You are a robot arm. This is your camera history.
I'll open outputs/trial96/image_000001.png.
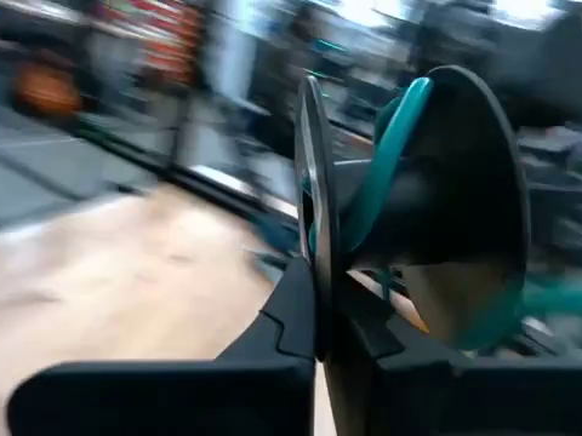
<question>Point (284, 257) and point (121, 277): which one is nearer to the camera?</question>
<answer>Point (121, 277)</answer>
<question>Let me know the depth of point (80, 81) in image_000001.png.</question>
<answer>304.6 cm</answer>
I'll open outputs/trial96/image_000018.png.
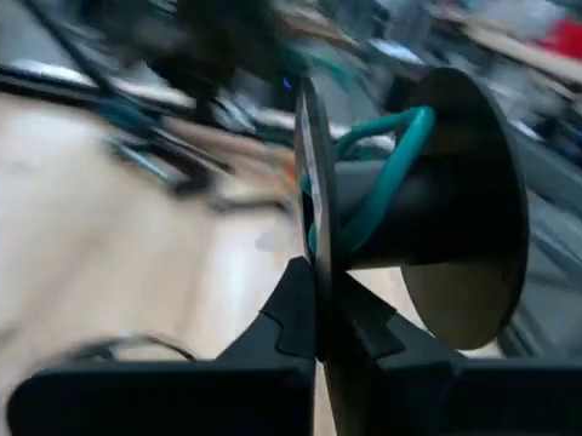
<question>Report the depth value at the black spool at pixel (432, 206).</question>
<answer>10.8 cm</answer>
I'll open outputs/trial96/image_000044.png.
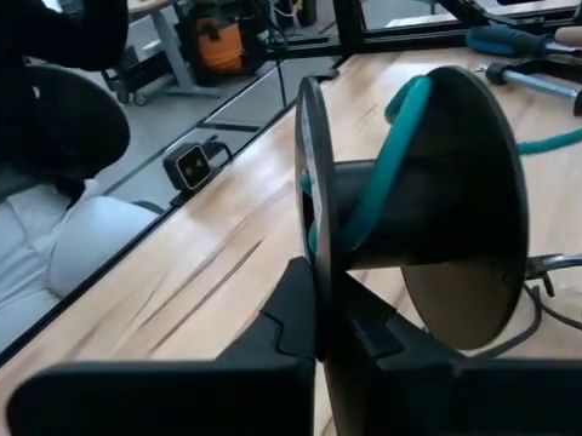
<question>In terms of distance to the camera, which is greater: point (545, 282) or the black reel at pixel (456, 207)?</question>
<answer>Point (545, 282)</answer>
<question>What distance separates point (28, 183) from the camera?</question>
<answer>60.7 cm</answer>
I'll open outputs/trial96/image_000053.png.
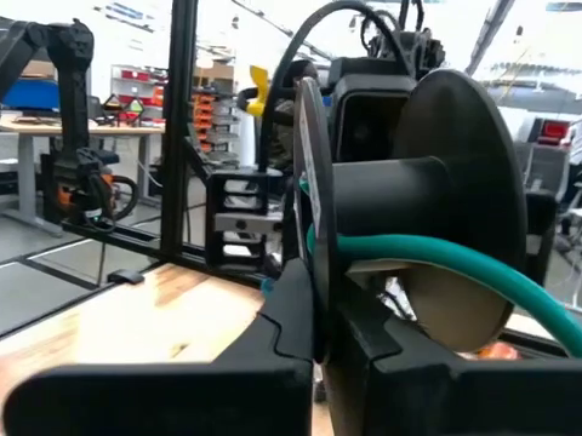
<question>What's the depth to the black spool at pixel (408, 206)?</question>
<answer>10.8 cm</answer>
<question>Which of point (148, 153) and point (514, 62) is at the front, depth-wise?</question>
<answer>Point (148, 153)</answer>
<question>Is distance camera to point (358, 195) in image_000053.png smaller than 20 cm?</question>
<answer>Yes</answer>
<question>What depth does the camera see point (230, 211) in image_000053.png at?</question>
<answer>22.0 cm</answer>
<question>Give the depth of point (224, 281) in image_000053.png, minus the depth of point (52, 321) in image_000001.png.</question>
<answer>32.0 cm</answer>
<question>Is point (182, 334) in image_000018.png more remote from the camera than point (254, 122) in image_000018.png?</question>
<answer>No</answer>
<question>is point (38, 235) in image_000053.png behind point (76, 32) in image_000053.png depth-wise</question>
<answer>Yes</answer>
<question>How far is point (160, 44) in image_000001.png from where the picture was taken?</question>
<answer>364.5 cm</answer>
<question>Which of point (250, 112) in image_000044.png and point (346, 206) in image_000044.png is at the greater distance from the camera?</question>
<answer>Point (250, 112) in image_000044.png</answer>
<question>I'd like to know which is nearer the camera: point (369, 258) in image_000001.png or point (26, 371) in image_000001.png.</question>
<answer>Point (369, 258) in image_000001.png</answer>
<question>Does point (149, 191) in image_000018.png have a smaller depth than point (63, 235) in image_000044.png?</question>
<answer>Yes</answer>
